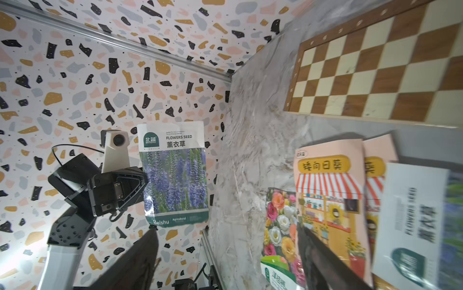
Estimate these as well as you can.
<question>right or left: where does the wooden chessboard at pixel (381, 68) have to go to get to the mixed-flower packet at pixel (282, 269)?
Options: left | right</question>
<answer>left</answer>
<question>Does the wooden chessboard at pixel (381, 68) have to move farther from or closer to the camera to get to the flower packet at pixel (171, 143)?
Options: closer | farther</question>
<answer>farther</answer>
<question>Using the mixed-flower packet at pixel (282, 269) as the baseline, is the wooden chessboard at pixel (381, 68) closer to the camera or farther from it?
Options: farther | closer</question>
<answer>closer</answer>
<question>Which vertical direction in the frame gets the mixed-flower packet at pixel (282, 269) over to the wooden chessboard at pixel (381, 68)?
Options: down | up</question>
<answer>up</answer>
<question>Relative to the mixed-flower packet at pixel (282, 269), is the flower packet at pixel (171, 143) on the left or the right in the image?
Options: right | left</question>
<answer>left</answer>
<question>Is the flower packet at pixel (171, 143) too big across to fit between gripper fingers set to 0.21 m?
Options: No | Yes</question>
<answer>No</answer>
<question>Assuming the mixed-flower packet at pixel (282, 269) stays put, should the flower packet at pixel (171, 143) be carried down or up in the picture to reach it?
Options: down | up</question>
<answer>down</answer>
